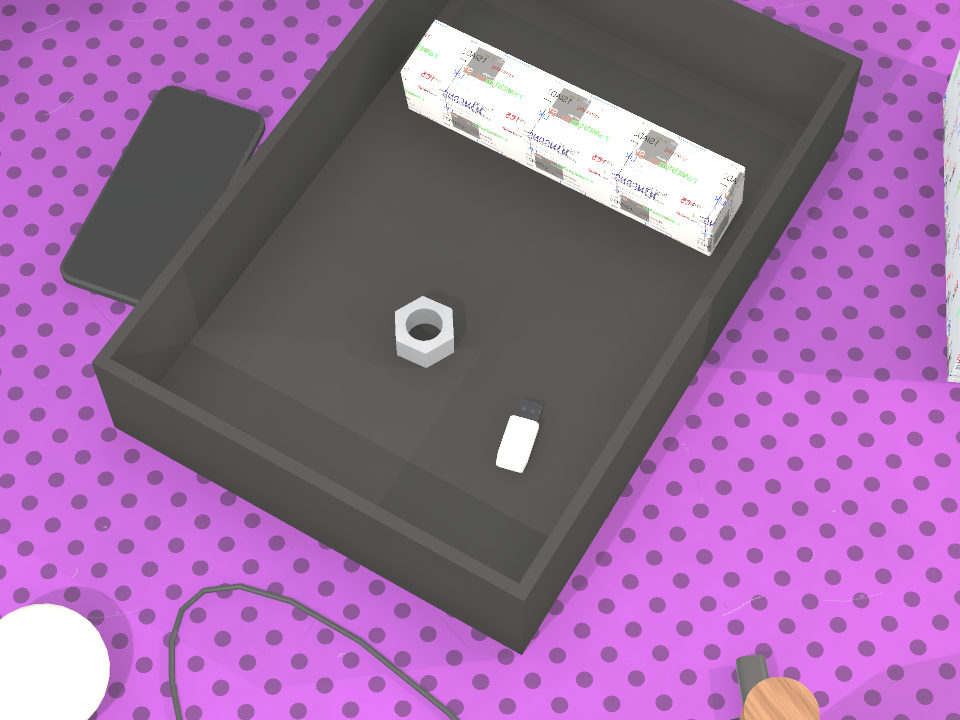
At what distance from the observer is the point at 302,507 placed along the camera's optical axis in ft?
3.50

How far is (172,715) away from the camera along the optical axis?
1051 mm

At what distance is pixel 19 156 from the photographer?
121.6 cm

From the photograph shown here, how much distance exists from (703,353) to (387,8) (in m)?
0.27

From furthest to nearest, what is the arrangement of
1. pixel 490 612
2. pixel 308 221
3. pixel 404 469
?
pixel 308 221
pixel 404 469
pixel 490 612

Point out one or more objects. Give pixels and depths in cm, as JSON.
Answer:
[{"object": "nut", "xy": [424, 315], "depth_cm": 114.9}, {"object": "ball", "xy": [50, 664], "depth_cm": 99.7}]

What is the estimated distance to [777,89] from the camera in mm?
1208

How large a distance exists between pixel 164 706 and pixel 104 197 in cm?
31.1

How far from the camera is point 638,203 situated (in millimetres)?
1167

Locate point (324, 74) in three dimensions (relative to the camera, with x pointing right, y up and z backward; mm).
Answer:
(-87, 160, -1151)

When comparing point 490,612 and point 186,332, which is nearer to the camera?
point 490,612

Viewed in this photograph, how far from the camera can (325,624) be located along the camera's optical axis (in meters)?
1.07

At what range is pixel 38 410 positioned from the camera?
1.14 meters

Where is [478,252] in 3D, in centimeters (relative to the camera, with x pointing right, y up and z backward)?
(-0.1, 6.2, -117.9)

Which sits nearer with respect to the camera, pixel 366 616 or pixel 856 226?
pixel 366 616

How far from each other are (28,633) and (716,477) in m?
0.37

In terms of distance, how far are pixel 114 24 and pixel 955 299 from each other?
0.53m

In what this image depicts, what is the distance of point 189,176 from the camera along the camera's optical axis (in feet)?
3.93
